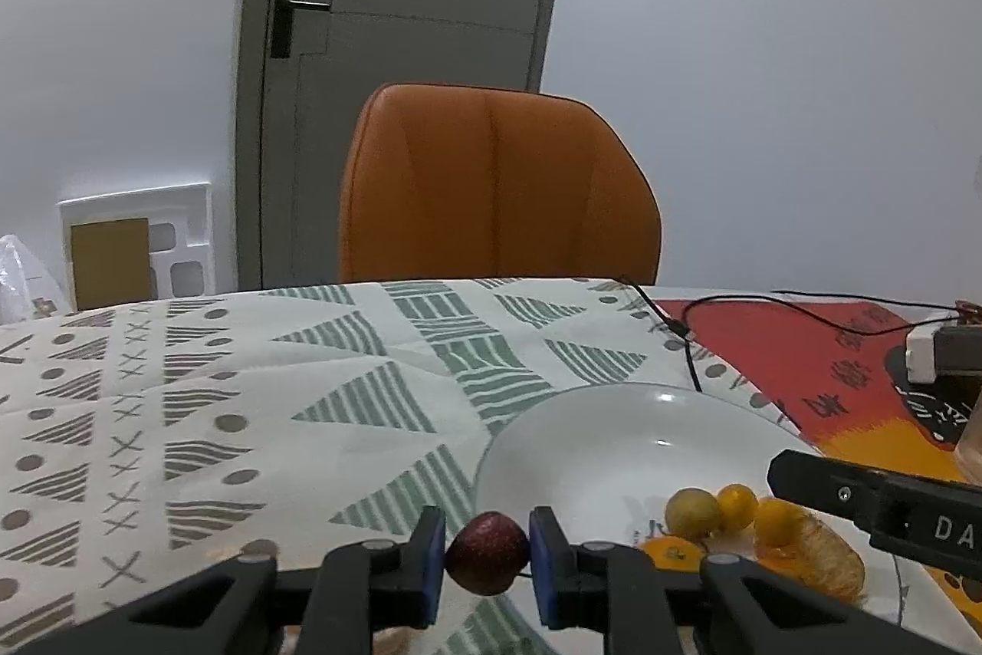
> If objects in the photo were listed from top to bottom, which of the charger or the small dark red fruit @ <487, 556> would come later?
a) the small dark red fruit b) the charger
a
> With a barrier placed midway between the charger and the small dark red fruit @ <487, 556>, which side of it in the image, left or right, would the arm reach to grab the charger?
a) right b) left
a
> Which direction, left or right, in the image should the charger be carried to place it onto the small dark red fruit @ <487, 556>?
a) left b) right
a
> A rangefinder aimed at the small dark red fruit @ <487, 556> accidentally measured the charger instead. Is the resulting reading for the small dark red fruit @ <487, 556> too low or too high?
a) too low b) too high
b
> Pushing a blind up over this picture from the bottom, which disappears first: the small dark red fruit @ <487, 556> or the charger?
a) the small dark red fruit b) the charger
a
